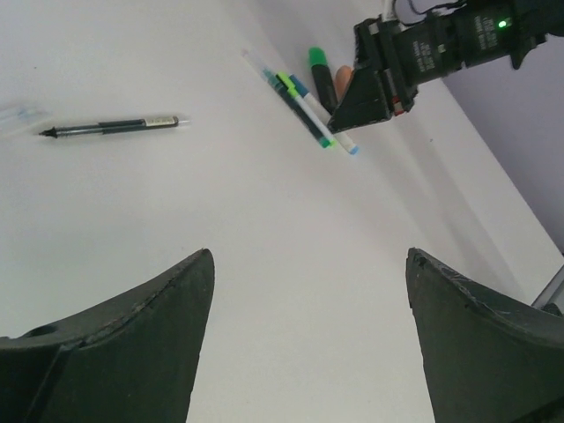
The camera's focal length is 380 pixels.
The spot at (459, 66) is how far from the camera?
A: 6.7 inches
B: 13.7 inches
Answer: B
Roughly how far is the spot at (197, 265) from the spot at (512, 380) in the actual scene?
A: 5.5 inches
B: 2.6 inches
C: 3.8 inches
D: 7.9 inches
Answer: C
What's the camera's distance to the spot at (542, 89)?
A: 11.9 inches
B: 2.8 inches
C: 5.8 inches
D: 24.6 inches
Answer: D
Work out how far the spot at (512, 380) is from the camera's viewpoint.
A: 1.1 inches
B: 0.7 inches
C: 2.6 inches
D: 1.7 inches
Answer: C
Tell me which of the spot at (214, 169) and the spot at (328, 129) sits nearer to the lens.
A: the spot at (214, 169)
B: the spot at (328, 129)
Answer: A
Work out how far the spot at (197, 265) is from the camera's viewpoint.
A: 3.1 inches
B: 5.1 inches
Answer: B
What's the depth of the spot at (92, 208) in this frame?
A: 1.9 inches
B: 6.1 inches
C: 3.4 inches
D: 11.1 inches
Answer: D
